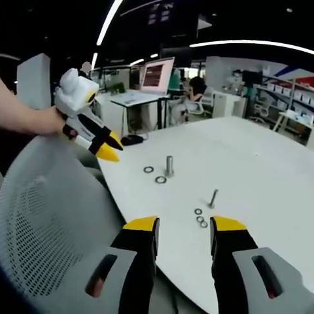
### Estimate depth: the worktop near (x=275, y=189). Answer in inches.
12.5 inches

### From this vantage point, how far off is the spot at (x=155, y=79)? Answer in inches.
31.1 inches

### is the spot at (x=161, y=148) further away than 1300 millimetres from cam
no

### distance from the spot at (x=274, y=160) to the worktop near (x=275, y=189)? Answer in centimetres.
21.9 centimetres

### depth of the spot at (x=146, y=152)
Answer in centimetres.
55.9 centimetres

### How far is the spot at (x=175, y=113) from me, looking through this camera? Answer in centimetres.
246.3 centimetres

